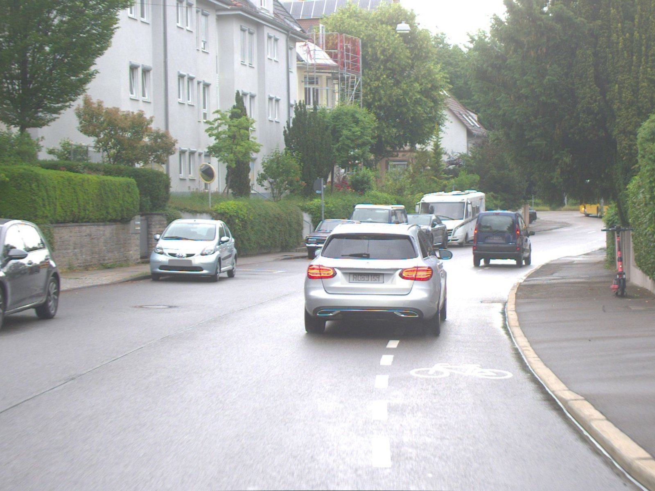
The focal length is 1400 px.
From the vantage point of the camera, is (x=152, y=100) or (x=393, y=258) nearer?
(x=393, y=258)

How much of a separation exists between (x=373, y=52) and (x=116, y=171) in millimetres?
38538

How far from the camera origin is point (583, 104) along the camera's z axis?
2980 centimetres

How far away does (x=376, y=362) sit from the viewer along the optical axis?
14565mm

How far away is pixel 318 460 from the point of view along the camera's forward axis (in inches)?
347

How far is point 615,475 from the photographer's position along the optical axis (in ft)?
27.8

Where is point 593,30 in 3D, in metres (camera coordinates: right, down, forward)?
(5.50, -4.43, 29.01)

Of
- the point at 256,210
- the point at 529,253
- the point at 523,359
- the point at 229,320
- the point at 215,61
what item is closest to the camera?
the point at 523,359

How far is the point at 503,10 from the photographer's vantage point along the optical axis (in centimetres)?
3237

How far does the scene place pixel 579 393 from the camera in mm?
11985

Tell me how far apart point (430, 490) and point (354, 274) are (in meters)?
9.13

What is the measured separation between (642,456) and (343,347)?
8202 mm

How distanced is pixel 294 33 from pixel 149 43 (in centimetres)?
1793

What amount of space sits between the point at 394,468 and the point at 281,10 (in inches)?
2325

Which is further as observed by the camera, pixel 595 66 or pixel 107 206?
pixel 107 206

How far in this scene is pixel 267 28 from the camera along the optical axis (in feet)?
208

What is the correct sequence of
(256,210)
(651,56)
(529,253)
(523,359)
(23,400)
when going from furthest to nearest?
(256,210)
(529,253)
(651,56)
(523,359)
(23,400)

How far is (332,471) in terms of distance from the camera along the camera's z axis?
328 inches

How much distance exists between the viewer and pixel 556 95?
29.6 m

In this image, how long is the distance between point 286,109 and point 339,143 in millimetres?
3693

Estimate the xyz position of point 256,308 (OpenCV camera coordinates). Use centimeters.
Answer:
(-116, 102, 2282)

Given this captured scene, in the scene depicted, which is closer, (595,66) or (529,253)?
(595,66)

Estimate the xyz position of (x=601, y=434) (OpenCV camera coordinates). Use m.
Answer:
(1.90, 1.30, 9.75)
